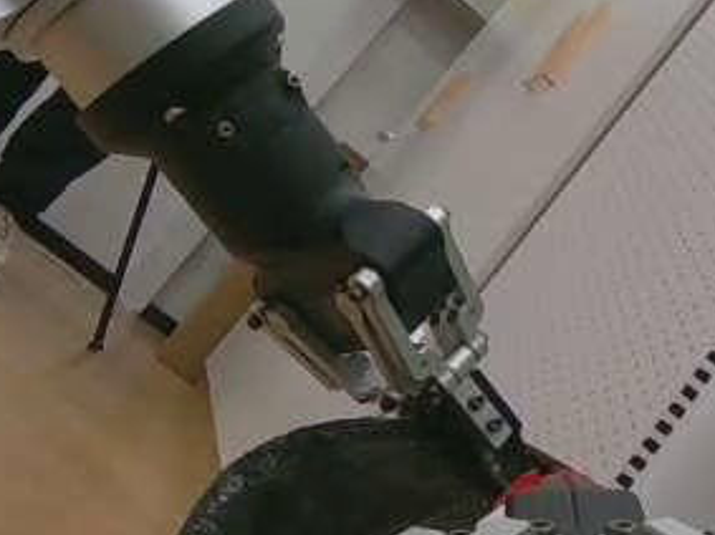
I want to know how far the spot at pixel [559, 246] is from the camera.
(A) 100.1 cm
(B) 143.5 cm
A
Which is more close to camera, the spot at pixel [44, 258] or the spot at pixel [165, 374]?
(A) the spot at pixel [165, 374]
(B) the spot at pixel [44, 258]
A
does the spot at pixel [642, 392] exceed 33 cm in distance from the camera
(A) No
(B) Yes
B
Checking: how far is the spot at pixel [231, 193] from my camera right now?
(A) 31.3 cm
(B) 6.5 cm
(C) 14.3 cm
A
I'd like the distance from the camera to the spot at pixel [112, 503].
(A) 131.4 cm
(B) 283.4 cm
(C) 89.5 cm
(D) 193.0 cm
A
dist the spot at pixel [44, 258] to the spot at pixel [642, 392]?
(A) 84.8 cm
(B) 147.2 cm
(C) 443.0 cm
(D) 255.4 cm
D
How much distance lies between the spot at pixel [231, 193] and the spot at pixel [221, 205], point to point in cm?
0.7 cm
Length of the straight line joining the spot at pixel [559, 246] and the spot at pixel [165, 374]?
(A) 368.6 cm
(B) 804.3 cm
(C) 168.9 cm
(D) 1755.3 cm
C
